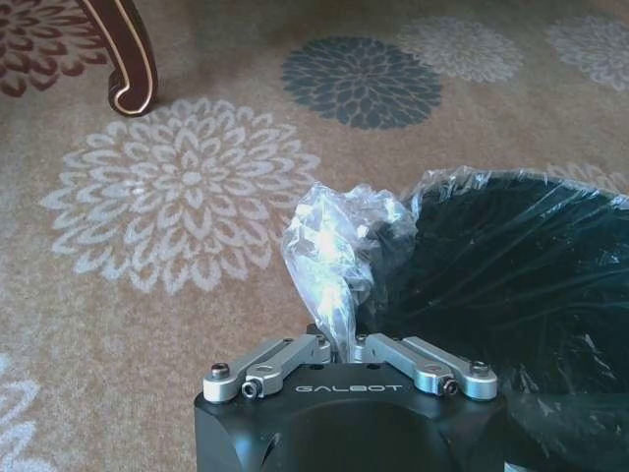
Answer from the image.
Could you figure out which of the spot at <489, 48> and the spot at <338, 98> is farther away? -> the spot at <489, 48>
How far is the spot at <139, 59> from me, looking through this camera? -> 66.6 cm
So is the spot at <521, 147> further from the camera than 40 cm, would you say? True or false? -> true
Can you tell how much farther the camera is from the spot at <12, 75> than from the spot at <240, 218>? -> 15.6 cm
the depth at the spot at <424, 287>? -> 23.4 cm
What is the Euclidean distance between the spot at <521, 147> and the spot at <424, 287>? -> 71.1 cm
